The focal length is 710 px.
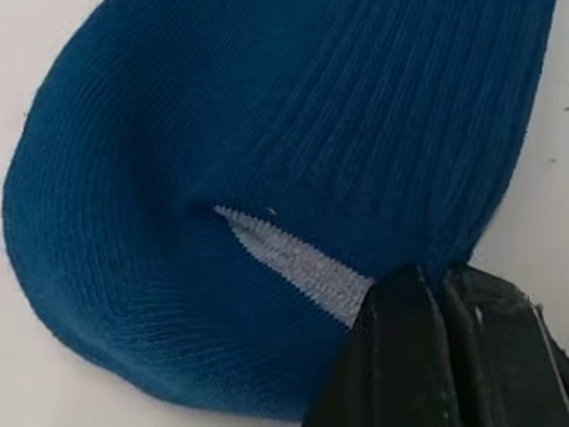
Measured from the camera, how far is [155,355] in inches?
3.81

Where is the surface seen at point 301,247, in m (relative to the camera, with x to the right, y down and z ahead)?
(0.003, 0.005, 0.103)

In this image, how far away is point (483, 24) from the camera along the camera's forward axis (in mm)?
112

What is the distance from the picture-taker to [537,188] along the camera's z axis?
0.101m

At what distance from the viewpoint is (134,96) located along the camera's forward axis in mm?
112

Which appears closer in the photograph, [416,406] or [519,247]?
[416,406]

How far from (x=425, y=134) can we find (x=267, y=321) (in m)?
0.036

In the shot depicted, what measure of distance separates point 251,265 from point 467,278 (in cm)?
3.3

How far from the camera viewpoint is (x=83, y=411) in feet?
0.332

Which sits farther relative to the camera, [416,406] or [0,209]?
[0,209]

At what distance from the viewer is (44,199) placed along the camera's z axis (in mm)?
103

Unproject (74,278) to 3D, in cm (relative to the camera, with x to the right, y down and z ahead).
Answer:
(-2.8, 0.9, 10.0)

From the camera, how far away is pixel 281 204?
105 mm

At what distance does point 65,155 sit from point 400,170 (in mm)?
47

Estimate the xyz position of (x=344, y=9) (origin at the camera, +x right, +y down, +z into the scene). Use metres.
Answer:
(0.010, -0.034, 0.118)

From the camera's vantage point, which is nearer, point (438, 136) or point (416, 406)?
point (416, 406)

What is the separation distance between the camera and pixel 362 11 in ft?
0.383

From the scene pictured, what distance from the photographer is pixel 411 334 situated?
0.240 ft

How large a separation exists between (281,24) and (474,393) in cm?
7.6

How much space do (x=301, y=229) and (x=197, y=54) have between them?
0.037 metres

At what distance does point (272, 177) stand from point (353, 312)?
2.3 centimetres
